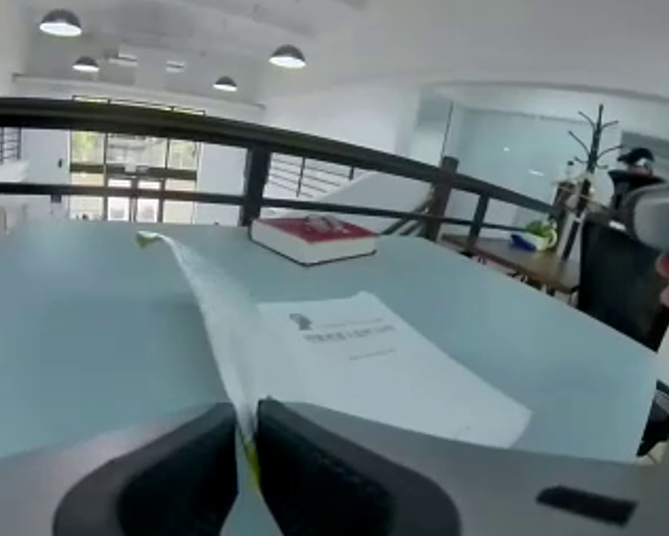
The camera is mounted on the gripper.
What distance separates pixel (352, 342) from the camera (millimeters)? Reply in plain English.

Around 366mm.

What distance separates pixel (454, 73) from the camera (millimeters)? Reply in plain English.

Around 3818mm.

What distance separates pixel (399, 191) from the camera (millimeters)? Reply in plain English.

Around 3565mm.

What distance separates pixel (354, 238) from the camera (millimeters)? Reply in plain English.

Around 726mm.

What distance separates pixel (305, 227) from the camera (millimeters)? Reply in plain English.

Around 671mm.

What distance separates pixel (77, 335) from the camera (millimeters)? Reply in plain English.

Around 241mm.

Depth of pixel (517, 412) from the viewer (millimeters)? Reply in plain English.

Somewhere near 321mm.

